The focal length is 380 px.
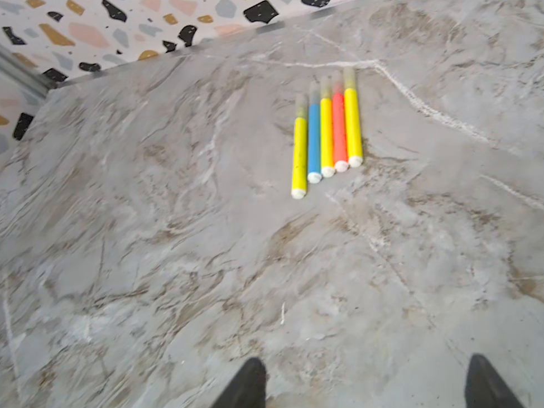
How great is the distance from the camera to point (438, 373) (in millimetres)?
277

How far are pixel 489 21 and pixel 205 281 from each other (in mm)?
420

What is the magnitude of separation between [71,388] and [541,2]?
2.109ft

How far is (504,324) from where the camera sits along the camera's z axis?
26.2cm

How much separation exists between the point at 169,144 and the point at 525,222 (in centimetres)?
47.4

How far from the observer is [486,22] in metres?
0.38

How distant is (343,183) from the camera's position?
0.39 metres

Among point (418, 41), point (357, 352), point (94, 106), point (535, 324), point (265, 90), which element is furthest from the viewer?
point (94, 106)

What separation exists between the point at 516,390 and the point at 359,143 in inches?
9.86

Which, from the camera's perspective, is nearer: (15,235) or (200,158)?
(200,158)

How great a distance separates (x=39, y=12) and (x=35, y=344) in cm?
51.9

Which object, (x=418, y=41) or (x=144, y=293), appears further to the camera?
(x=144, y=293)

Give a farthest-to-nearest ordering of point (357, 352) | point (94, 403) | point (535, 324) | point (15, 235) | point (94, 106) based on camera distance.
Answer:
point (94, 106), point (15, 235), point (94, 403), point (357, 352), point (535, 324)

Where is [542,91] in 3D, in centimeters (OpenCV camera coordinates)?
(26.2, -10.2, 30.8)

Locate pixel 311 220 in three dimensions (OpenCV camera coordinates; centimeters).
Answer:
(4.4, 1.6, 39.8)

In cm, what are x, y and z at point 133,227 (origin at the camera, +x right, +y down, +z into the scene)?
(-16.6, 2.4, 54.4)

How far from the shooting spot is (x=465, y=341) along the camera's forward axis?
274 millimetres

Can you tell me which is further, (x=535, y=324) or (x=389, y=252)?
(x=389, y=252)

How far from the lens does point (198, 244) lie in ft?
1.54

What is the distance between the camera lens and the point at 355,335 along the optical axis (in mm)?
324

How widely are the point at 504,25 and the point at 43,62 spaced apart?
856 mm

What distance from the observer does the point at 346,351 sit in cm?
32.4

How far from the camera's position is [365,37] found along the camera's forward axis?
470 mm
